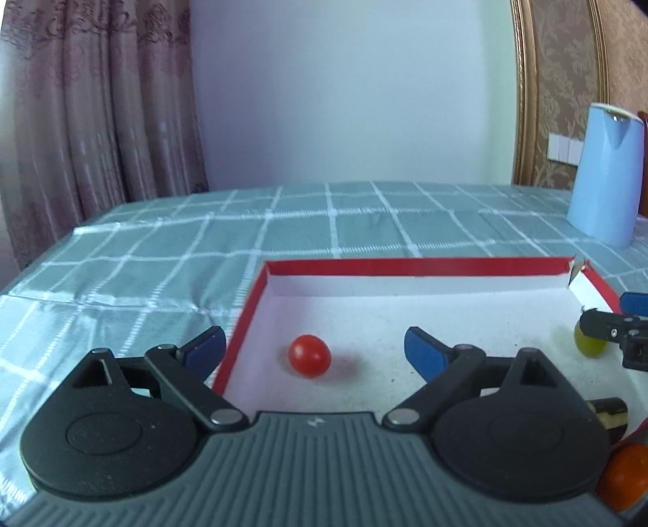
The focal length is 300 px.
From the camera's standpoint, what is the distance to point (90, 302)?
0.26 meters

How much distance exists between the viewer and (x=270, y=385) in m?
0.18

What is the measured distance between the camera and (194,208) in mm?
502

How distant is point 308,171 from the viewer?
3.715ft

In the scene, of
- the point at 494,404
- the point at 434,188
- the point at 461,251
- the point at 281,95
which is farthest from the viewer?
the point at 281,95

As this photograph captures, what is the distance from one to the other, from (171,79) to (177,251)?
3.323 feet

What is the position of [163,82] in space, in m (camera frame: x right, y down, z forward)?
(-0.589, -0.672, 0.911)

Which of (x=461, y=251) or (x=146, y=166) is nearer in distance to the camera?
(x=461, y=251)

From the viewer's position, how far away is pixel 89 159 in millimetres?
631

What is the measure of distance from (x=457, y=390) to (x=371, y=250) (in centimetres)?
27.2

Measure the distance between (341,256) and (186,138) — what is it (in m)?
1.10

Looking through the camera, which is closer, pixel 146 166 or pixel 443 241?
pixel 443 241

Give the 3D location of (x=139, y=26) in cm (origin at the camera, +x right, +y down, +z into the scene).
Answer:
(-64.9, -84.5, 71.9)

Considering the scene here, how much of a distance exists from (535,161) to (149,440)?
112.2 centimetres

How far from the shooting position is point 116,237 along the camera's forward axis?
40.4 cm

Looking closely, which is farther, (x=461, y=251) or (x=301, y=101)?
(x=301, y=101)

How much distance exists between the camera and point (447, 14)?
0.71m

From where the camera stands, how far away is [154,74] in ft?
2.81

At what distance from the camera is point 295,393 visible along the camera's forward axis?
0.570 feet

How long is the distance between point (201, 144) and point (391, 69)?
0.83 m

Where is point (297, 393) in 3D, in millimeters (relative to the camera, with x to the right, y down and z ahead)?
(-11, 85, 174)

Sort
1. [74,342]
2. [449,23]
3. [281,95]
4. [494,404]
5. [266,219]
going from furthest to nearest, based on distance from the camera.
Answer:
[281,95], [449,23], [266,219], [74,342], [494,404]

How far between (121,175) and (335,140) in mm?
764
